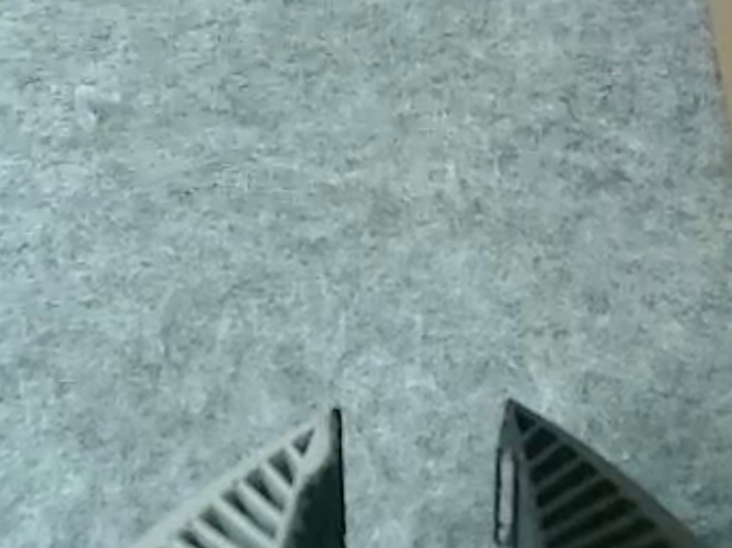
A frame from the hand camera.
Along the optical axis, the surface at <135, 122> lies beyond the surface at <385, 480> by 56 mm.
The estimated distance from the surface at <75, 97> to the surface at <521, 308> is 129 mm.
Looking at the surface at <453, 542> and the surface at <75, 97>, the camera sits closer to the surface at <453, 542>.
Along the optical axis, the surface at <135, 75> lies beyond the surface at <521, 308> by 48 mm.
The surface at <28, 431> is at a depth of 205 mm.
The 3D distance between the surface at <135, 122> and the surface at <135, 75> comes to 16 mm.
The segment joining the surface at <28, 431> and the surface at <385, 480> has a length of 74 mm.
